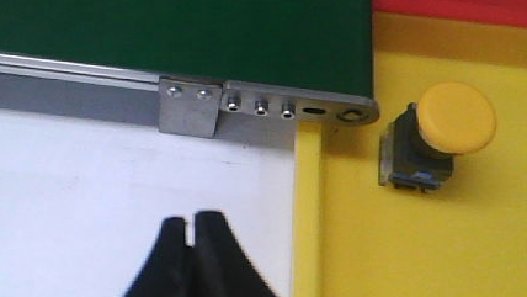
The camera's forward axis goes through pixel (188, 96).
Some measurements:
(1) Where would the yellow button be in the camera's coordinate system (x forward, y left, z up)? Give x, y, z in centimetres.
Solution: (29.7, -13.0, -1.0)
